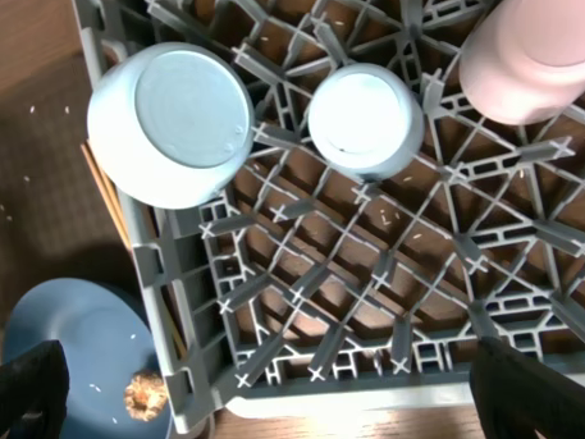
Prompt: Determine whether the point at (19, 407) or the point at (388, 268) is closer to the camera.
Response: The point at (19, 407).

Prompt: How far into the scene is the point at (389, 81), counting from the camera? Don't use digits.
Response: Twenty-two centimetres.

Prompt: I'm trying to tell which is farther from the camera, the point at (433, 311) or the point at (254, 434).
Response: The point at (254, 434).

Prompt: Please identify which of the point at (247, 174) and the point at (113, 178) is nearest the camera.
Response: The point at (113, 178).

